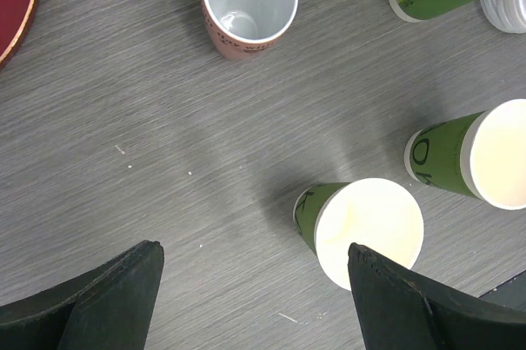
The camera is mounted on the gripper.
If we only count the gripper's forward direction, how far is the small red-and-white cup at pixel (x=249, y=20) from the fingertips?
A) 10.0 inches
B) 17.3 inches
A

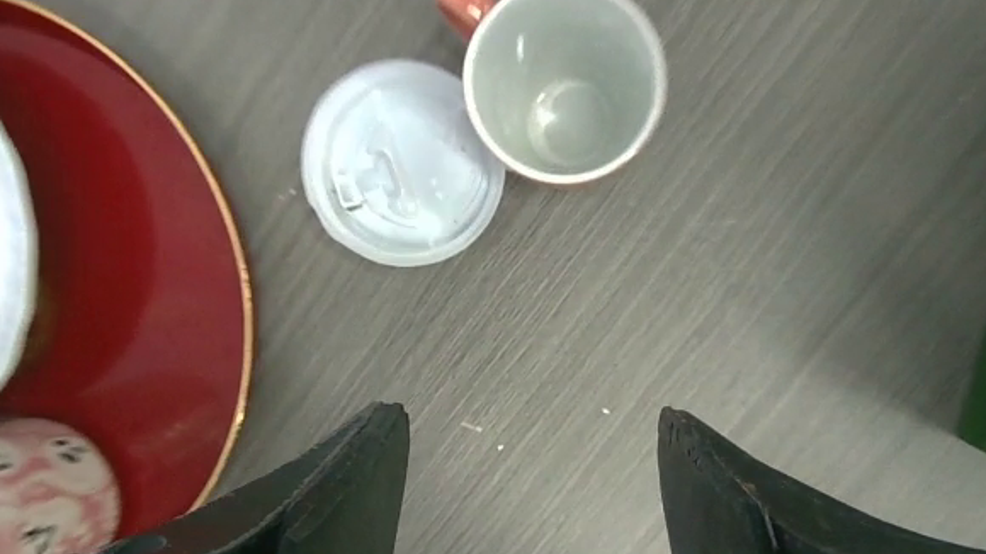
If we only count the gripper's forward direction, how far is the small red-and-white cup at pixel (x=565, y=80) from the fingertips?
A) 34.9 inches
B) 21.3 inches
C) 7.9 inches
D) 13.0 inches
C

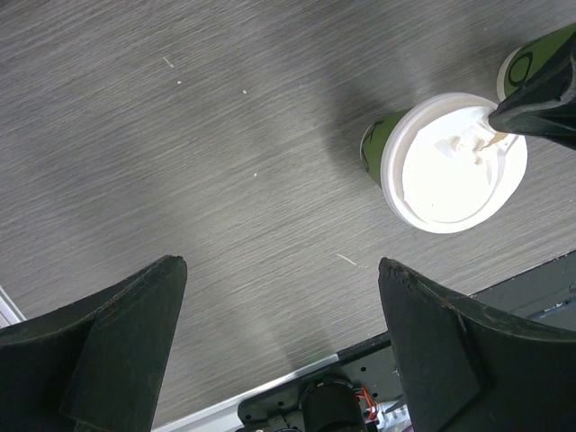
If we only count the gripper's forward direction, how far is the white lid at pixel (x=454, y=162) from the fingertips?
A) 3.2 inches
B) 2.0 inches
A

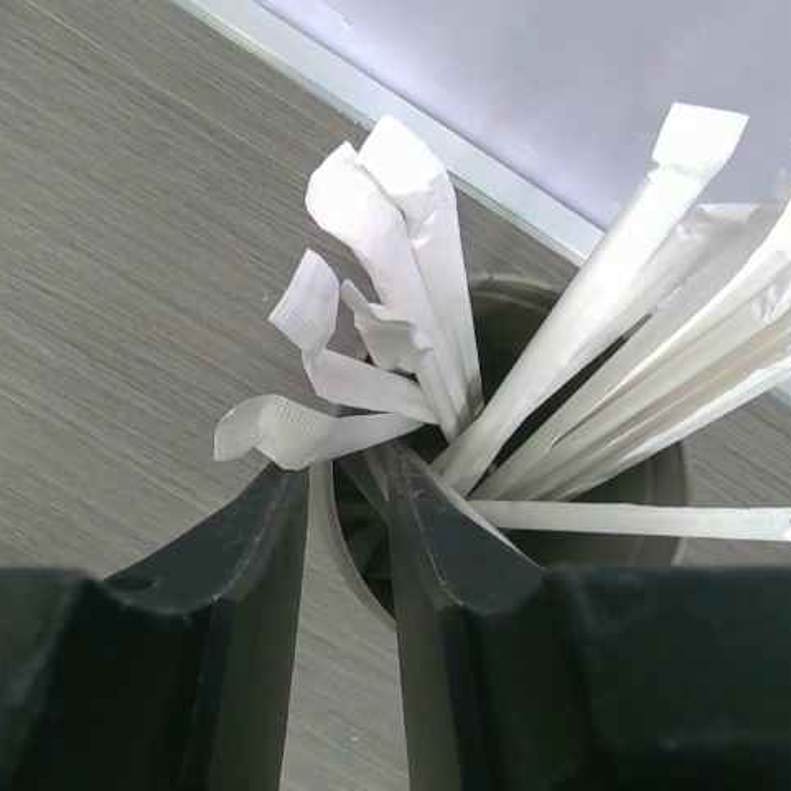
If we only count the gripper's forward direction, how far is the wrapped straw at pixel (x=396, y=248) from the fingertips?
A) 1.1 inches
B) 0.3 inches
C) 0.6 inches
A

